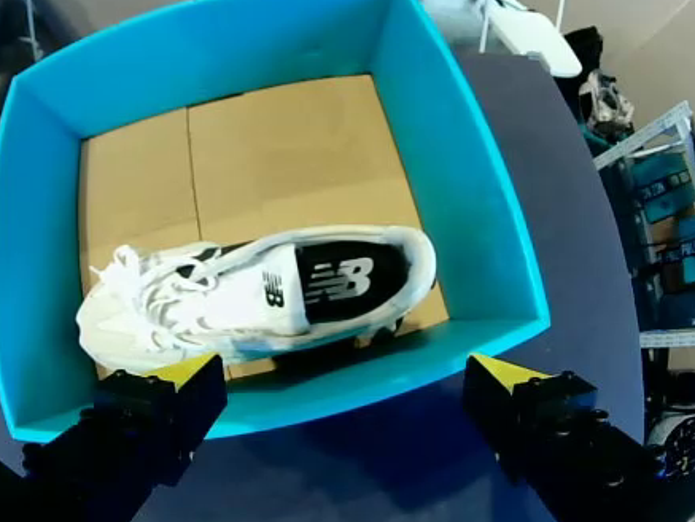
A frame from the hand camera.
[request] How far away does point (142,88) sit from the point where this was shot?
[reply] That's 25.0cm.
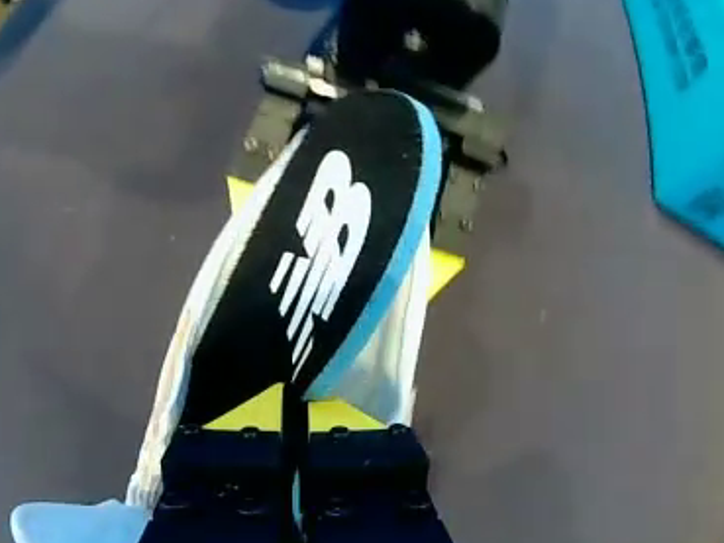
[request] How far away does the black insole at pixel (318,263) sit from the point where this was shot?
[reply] That's 11.7cm.
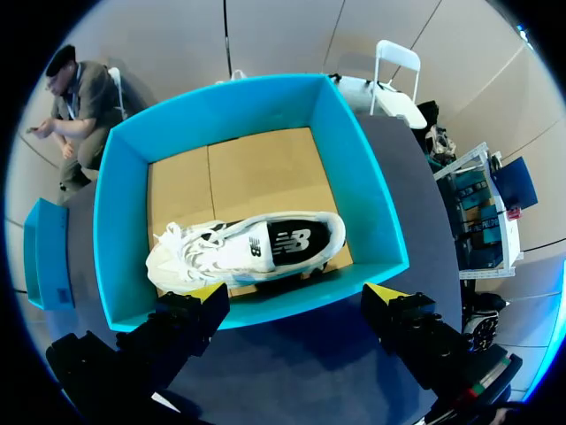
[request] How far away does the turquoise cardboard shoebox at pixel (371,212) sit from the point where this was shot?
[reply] That's 22.4cm.
